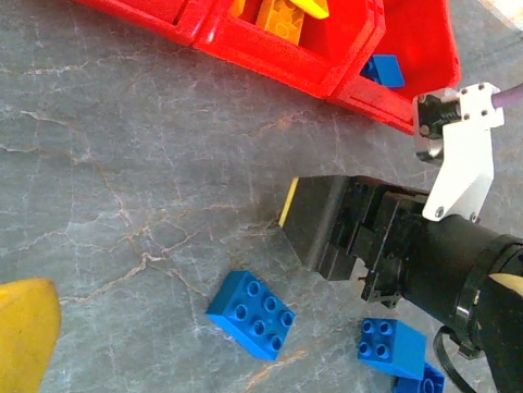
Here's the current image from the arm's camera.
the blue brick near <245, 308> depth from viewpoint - 25.0 cm
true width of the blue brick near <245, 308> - 3.3 cm
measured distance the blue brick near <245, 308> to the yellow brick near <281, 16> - 21.4 cm
